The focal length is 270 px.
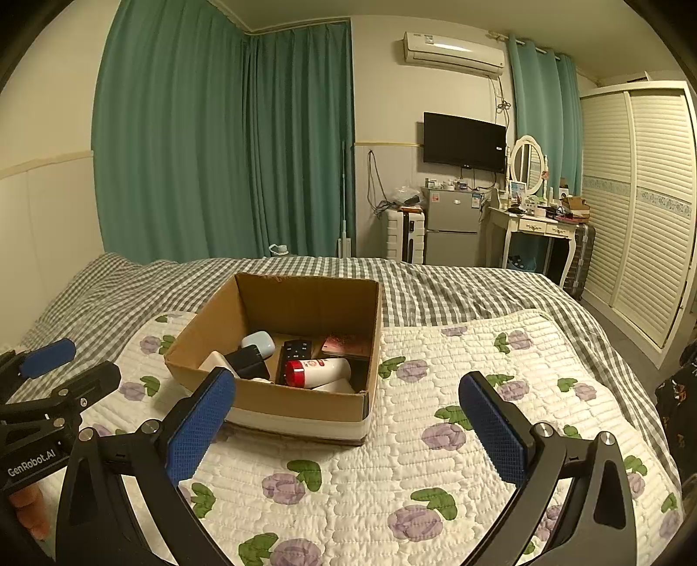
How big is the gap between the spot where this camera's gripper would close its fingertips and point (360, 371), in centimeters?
22.2

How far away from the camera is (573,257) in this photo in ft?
5.519

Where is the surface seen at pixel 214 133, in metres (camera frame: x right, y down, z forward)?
(-0.930, -1.114, 1.483)

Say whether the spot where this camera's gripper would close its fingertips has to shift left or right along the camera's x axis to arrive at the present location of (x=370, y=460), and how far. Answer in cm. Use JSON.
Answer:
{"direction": "right", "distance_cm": 2.4}

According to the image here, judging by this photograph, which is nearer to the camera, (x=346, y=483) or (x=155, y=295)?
(x=346, y=483)

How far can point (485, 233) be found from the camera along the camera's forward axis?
197.8cm

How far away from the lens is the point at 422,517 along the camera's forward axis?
17.2 cm

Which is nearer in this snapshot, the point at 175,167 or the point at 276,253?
the point at 175,167

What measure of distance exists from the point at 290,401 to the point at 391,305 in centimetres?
30.4

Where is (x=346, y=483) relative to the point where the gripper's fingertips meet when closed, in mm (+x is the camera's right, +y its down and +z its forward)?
(-2, 159, 96)

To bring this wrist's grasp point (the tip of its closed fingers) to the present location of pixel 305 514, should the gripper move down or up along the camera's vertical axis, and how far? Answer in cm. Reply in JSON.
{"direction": "down", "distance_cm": 17.6}

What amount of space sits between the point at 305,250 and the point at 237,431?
7.342 ft

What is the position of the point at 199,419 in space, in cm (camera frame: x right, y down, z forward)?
(-4.9, 4.2, 7.2)

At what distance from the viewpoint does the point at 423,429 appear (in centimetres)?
26.9

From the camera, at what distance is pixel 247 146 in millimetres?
1995

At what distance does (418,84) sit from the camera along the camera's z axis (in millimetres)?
1694

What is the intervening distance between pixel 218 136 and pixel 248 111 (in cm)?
55.5

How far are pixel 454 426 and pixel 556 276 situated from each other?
2444mm

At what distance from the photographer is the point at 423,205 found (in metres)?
1.803

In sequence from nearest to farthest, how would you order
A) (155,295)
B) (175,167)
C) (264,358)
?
(264,358), (155,295), (175,167)

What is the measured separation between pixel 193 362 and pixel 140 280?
0.493 m

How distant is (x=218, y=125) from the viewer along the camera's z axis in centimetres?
150.1

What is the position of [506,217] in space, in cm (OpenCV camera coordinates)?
(117.1, -55.4, 167.6)

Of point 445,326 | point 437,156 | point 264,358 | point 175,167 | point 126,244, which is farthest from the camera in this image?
point 437,156

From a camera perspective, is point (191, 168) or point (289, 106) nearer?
point (191, 168)

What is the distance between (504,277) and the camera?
573 millimetres

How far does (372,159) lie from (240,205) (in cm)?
115.8
